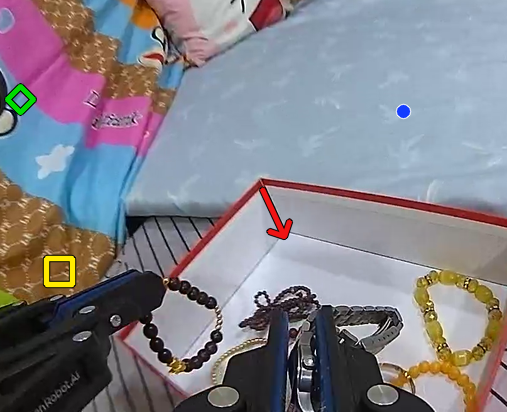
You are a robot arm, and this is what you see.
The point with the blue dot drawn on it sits 15.6 inches from the camera.
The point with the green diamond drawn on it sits 20.7 inches from the camera.
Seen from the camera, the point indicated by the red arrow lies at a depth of 14.5 inches.
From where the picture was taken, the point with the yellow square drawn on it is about 18.6 inches away.
